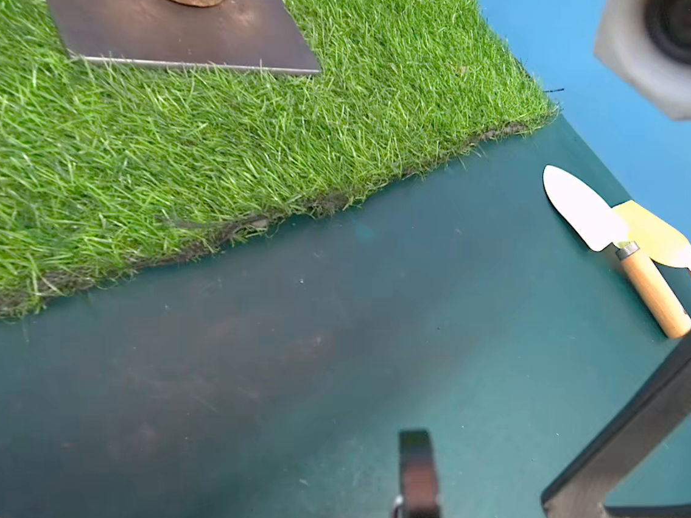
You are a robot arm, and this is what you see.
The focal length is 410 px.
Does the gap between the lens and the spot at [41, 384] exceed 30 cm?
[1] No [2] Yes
1

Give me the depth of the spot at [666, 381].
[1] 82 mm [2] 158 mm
1

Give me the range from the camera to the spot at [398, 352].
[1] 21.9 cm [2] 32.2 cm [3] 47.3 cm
1

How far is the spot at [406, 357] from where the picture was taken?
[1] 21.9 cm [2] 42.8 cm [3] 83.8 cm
1

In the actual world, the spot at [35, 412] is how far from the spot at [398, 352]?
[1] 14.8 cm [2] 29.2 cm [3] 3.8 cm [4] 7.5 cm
1

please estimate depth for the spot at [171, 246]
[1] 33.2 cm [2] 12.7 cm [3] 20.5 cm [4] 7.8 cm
3

